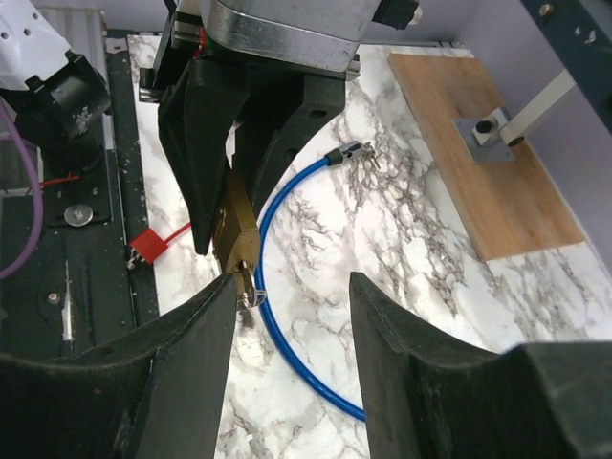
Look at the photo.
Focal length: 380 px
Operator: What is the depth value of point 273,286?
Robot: 47.5 centimetres
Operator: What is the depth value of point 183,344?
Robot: 8.1 centimetres
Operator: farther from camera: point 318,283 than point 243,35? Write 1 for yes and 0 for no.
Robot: 1
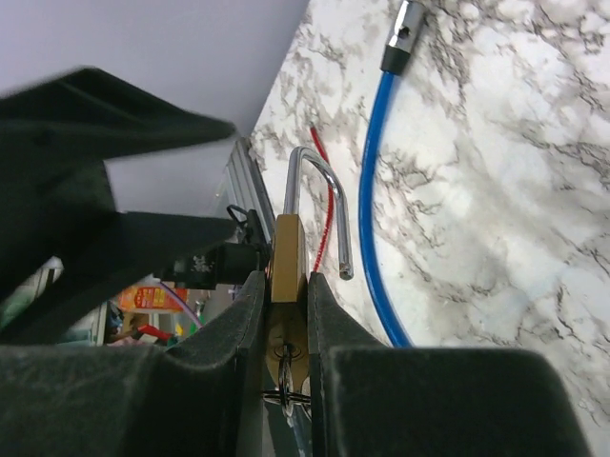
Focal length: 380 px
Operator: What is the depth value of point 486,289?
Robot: 25.5 centimetres
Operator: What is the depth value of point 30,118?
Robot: 15.3 centimetres
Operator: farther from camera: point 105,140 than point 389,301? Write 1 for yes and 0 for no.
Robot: 0
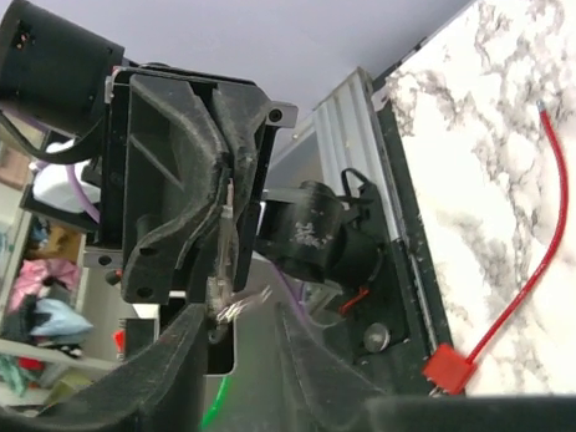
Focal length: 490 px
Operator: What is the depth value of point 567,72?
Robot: 45.1 centimetres
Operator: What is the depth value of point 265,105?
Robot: 18.3 centimetres
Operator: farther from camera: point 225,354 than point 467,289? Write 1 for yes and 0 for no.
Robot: 0
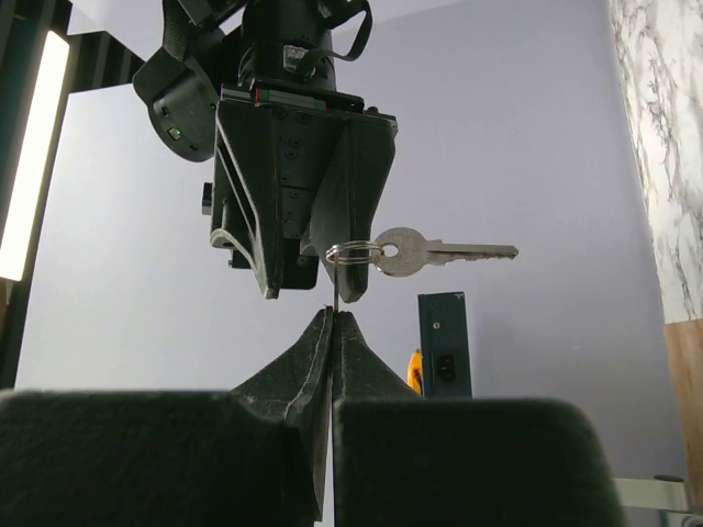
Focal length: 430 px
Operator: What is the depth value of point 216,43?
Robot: 26.8 centimetres
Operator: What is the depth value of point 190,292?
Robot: 84.1 centimetres
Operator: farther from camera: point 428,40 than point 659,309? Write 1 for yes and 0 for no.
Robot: 1
